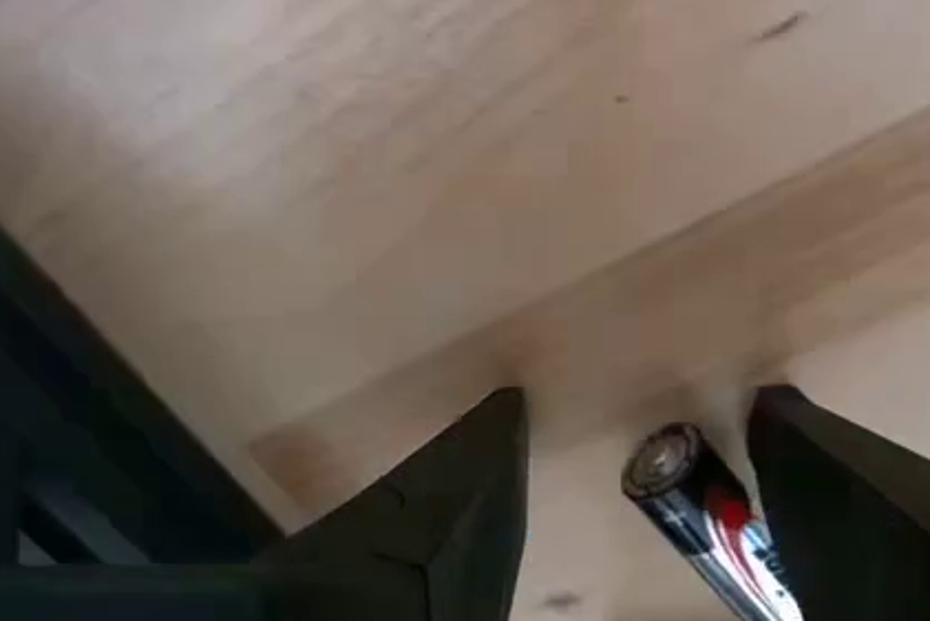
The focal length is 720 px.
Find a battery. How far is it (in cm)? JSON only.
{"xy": [683, 487], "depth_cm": 9.3}
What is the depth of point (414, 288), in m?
0.090
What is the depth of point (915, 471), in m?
0.075
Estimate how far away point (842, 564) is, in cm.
7.7
